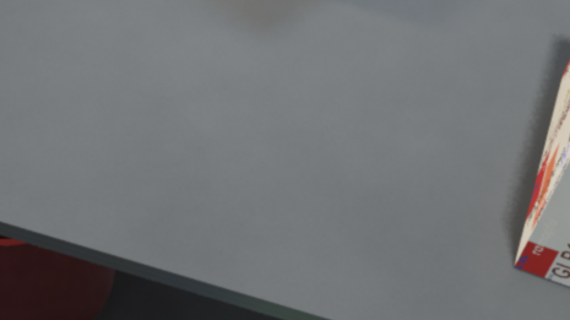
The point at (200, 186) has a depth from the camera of 0.30 m.
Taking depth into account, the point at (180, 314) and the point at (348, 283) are 0.20 m apart.
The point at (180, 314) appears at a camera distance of 0.47 m.
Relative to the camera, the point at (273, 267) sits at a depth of 0.29 m.
